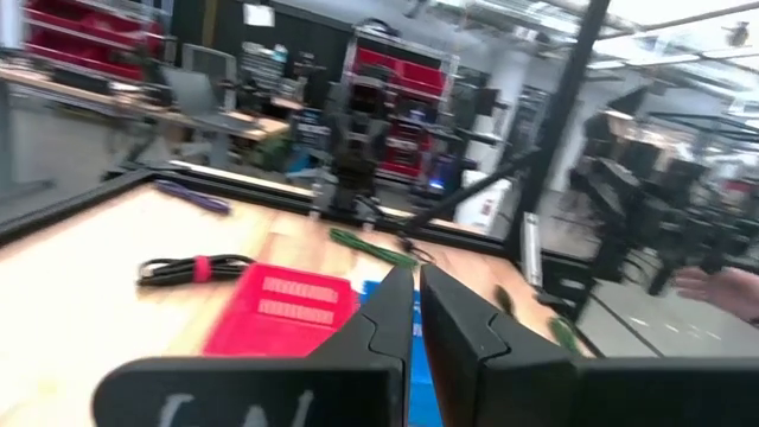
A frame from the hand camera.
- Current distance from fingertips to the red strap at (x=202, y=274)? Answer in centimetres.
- Distance is 39.4 centimetres.
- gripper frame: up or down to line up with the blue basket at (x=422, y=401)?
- Shift down.
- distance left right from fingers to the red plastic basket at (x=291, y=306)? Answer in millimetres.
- I'd say 110 millimetres to the left.
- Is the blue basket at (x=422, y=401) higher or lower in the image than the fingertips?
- In the image, the blue basket at (x=422, y=401) appears lower than the fingertips.
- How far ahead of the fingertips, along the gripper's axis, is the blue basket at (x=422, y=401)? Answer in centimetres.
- Around 13.9 centimetres to go.
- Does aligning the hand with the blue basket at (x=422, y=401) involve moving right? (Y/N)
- Y
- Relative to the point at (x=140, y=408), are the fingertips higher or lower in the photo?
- In the photo, the fingertips appear higher than the point at (x=140, y=408).
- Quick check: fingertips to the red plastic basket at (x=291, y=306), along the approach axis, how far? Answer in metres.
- About 0.260 metres, forward only.
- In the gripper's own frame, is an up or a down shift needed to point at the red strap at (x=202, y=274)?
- It's down in the gripper's frame.
